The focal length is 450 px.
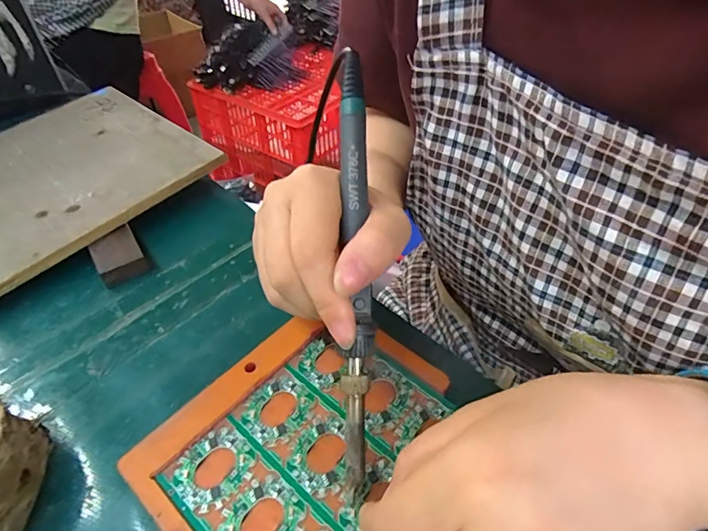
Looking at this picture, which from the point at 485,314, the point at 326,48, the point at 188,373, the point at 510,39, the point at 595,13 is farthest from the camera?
the point at 326,48

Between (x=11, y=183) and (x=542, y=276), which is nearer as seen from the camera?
(x=542, y=276)

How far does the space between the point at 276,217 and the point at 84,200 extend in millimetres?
209

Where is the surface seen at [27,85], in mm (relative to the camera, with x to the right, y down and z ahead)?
(-341, -188, 469)

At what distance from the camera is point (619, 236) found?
171 millimetres

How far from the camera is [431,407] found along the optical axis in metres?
0.23

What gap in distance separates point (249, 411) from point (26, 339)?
15.8cm

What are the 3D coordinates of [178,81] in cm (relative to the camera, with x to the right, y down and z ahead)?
(-67.2, -70.5, 171.5)

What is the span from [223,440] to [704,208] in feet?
0.72

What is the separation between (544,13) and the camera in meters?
0.18

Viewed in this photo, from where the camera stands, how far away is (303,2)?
1.35 m

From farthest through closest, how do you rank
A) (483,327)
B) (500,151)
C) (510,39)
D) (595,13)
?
(483,327), (500,151), (510,39), (595,13)

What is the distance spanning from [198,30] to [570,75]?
2001 millimetres

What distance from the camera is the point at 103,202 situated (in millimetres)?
332

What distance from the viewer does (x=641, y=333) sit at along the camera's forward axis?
18.0 cm

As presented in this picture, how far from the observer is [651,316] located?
17.3 cm

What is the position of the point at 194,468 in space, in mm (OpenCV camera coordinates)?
(-75, 95, 211)

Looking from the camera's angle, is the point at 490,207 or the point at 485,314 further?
the point at 485,314

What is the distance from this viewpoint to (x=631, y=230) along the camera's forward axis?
0.553 ft

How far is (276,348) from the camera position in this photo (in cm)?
25.2

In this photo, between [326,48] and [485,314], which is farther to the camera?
[326,48]

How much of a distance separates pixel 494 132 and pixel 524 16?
48mm

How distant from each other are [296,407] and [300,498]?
0.144 feet
